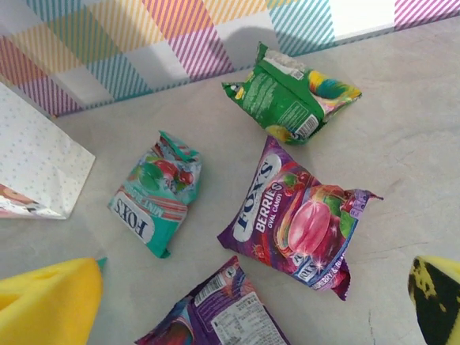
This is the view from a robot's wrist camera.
### In the wrist camera image, does the teal foil candy packet at (153, 198) need to be moved right or left to be at the green packet at (287, 96)?
right

### For the green packet at (287, 96) to reach the berry packet at (294, 224), which vertical direction in the image does it need to move?
down

### Is the berry packet at (294, 224) left of the claw?
nope

### in the photo, does the green packet at (287, 96) have to go down or up to get to the teal foil candy packet at (153, 198)?
down

